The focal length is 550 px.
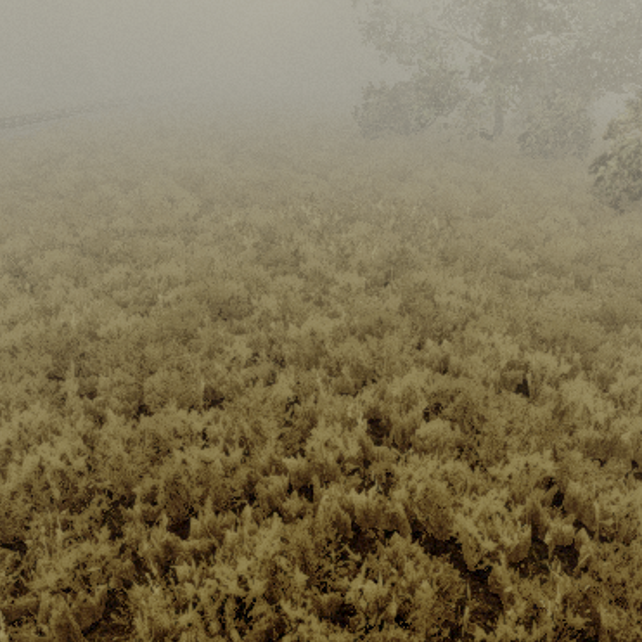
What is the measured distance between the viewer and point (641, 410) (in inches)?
228

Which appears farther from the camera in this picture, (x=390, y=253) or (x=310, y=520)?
(x=390, y=253)

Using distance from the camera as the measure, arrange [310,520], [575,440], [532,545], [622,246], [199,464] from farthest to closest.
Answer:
[622,246]
[575,440]
[199,464]
[532,545]
[310,520]

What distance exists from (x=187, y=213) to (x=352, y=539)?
11.8 m

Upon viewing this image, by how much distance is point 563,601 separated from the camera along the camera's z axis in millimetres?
3697

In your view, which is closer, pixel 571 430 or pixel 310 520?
pixel 310 520

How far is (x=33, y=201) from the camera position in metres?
15.7

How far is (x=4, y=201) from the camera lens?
15324 mm

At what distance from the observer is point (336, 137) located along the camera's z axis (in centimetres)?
2776

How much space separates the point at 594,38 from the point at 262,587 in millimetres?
25302

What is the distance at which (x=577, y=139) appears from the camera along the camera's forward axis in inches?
823

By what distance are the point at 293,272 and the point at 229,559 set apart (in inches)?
246

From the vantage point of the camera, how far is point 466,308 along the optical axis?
825 centimetres

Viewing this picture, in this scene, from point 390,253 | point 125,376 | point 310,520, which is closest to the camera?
point 310,520

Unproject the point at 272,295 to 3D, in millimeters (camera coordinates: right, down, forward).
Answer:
(-664, -348, 8121)

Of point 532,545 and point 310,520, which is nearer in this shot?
point 310,520

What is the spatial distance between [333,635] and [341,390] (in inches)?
144

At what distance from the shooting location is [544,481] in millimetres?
4758

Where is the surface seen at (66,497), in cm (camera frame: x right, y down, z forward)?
(-221, 157, 499)

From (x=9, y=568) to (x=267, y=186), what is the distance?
14.0 meters

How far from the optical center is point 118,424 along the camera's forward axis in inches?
226

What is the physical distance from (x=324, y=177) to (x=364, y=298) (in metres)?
10.6
